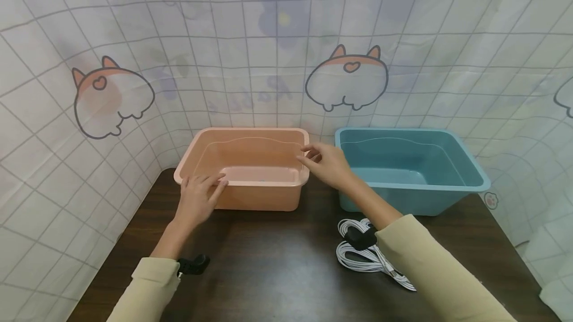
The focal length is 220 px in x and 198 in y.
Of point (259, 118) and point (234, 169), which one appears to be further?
point (234, 169)

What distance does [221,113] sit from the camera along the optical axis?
65.9 cm

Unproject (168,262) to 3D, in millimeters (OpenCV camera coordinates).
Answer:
(-191, 181, 359)

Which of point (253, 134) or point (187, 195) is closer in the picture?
point (187, 195)

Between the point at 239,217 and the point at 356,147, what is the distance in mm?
466

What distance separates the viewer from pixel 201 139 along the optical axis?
628 millimetres

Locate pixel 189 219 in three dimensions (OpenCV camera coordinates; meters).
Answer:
(-0.182, 0.119, 0.414)

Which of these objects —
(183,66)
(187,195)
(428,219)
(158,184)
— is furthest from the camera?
(158,184)

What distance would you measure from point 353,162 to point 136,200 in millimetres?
727

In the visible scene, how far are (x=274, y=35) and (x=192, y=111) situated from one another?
0.335 meters

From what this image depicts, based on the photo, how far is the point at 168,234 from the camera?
39.8cm

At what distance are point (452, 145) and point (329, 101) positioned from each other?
13.51 inches

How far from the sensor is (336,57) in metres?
0.510

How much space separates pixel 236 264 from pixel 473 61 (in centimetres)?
75.0

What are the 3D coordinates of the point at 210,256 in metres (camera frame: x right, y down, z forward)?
(-0.187, 0.258, 0.544)

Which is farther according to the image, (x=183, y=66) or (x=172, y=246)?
(x=183, y=66)

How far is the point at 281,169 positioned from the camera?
2.452ft

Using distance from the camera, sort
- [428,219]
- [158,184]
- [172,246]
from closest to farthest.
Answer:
[172,246] → [428,219] → [158,184]

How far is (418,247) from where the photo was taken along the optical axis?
27.5 centimetres

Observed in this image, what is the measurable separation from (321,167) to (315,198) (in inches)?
12.39

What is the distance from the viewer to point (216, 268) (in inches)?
20.62

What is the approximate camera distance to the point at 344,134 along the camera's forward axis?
0.664m

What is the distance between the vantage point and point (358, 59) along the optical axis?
0.501m
